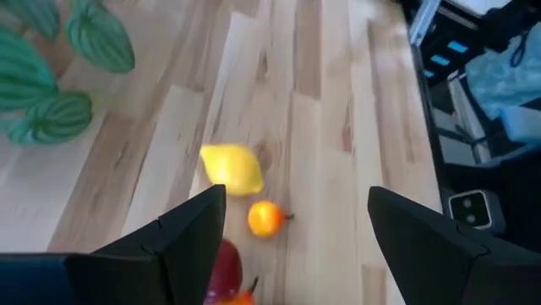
Direction to move the gripper sideways, away from the red fruit located at column 226, row 279: right.
The gripper backs away from the lemon by moving to the right.
